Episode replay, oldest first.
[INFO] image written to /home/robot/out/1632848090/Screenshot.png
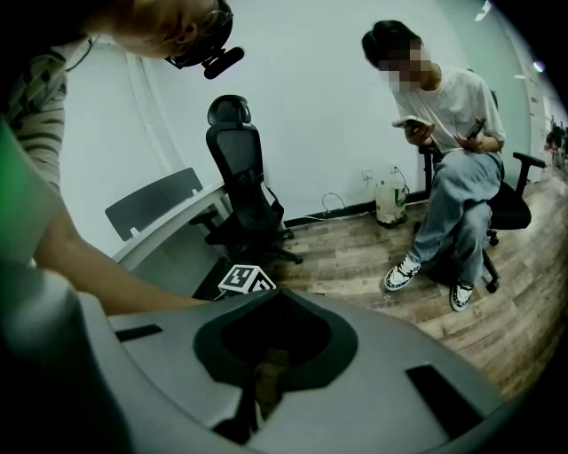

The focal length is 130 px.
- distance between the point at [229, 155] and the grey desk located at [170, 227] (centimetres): 43
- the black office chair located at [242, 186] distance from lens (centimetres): 75
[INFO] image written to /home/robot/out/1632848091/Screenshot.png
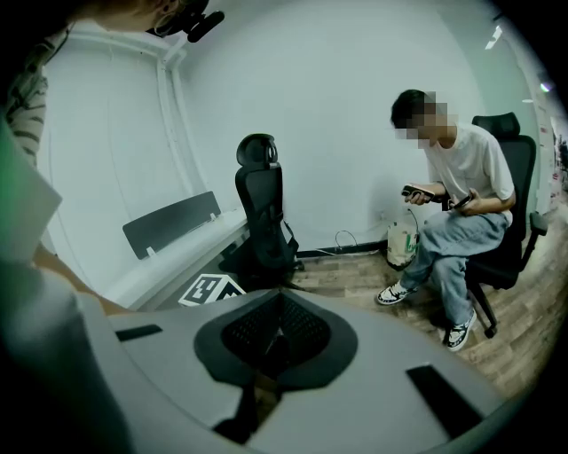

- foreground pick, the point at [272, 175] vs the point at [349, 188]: point at [272, 175]
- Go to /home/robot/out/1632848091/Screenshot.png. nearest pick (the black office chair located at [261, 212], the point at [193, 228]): black office chair located at [261, 212]
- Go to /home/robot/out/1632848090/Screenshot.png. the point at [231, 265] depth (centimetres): 130
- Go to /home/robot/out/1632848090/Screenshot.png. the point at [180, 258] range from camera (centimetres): 95
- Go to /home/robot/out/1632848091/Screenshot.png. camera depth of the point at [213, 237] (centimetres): 59
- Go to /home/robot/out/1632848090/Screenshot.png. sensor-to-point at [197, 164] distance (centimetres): 115
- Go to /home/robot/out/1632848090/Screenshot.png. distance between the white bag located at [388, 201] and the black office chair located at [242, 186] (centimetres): 102
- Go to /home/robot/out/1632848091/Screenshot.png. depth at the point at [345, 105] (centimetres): 78
